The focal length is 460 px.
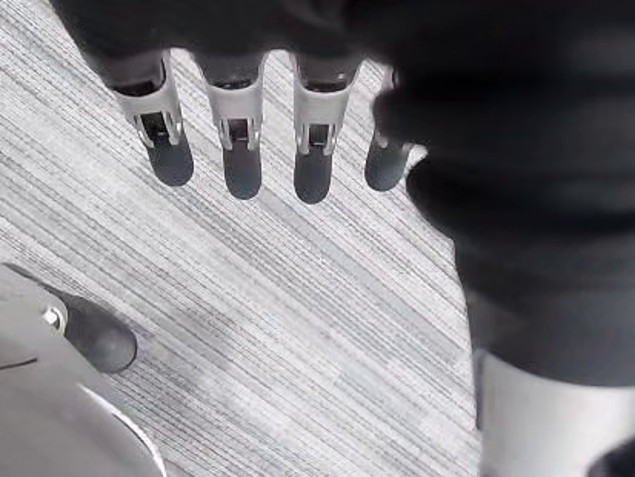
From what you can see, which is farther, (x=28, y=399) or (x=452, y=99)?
(x=28, y=399)

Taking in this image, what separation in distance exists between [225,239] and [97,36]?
1.592 ft

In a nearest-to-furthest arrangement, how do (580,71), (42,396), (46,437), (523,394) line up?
(580,71) → (523,394) → (46,437) → (42,396)

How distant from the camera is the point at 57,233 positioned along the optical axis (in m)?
0.52

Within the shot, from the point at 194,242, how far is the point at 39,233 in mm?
169

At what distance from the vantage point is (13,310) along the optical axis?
10.11 inches

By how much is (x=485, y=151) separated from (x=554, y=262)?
0.057 ft

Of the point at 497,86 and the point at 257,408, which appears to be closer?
the point at 497,86

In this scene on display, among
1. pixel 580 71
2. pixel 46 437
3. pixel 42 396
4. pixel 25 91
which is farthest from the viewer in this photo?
pixel 25 91

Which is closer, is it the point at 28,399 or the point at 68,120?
the point at 28,399

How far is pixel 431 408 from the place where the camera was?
0.63m

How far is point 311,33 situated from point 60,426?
147mm

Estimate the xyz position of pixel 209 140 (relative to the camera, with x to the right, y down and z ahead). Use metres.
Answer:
(-0.131, -0.117, 0.584)

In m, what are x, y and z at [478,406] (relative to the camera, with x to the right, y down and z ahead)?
(0.032, 0.033, 0.089)

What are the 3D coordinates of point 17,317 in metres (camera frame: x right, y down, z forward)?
(-0.165, 0.043, 0.247)

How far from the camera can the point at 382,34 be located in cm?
6.9

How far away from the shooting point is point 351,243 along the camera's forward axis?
0.63 metres

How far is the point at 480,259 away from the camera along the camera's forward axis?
72mm

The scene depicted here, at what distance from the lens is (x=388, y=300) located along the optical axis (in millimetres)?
633

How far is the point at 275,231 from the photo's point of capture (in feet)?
1.96

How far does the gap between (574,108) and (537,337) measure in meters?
0.03

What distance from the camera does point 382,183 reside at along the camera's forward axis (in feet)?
0.58
